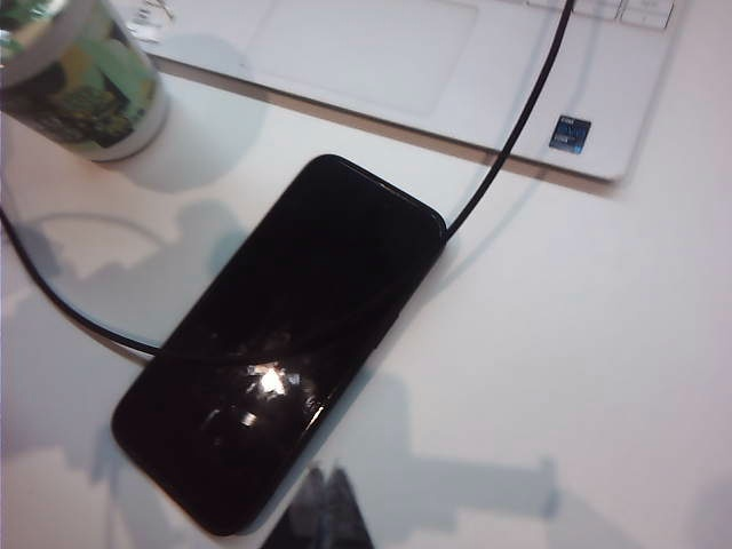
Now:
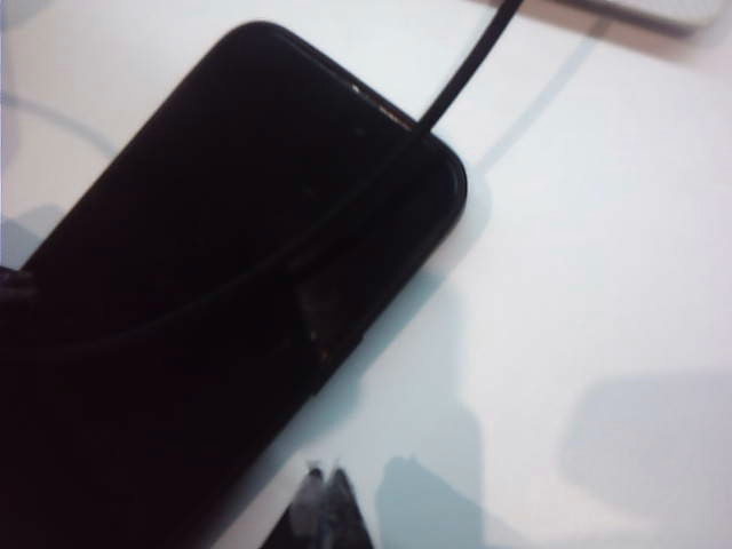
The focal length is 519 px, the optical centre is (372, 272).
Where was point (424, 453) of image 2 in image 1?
[485, 426]
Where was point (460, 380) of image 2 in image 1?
[502, 382]
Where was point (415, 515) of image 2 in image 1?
[483, 463]
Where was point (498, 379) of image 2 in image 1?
[524, 380]
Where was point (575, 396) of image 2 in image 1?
[570, 387]
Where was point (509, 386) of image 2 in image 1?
[531, 383]
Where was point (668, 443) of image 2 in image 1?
[624, 409]
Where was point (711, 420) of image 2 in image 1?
[647, 395]
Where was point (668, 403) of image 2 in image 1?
[622, 387]
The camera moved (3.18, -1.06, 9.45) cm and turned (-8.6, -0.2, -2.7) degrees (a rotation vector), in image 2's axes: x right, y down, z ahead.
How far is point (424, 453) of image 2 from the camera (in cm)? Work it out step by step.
Match in image 1: (485, 426)
Lens distortion: small
With the camera's turn undone = (485, 426) rotated by (8.6, 0.2, 2.7) degrees = (478, 349)
Shift in y = 349 - 453 = -104 px
Pixels from centre = 349 - 272 = 77 px
Depth = (focal length * move down - pixels from centre * move ahead) / shift = (519 * (-1.06) - 77 * 9.45) / (-104) = (-550.14 - 727.65) / (-104) = -1277.79 / (-104) = 12.3 cm
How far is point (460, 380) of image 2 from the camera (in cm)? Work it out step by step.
Match in image 1: (502, 382)
Lens distortion: small
With the camera's turn undone = (502, 382) rotated by (8.6, 0.2, 2.7) degrees = (498, 308)
Shift in y = 308 - 380 = -72 px
Pixels from centre = 308 - 272 = 36 px
Depth = (focal length * move down - pixels from centre * move ahead) / shift = (519 * (-1.06) - 36 * 9.45) / (-72) = (-550.14 - 340.2) / (-72) = -890.34 / (-72) = 12.4 cm
